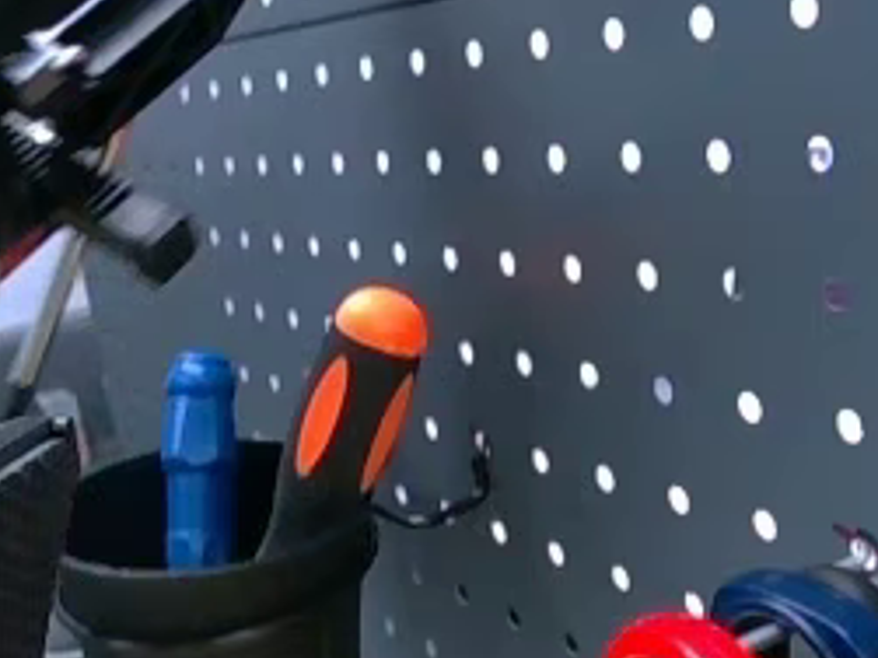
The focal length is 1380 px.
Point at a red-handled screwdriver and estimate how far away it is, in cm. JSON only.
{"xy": [355, 404], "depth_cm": 30.1}
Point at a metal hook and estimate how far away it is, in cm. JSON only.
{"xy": [463, 505], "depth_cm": 35.4}
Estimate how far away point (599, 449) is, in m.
0.30
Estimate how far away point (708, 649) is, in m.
0.21
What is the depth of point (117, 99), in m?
0.26
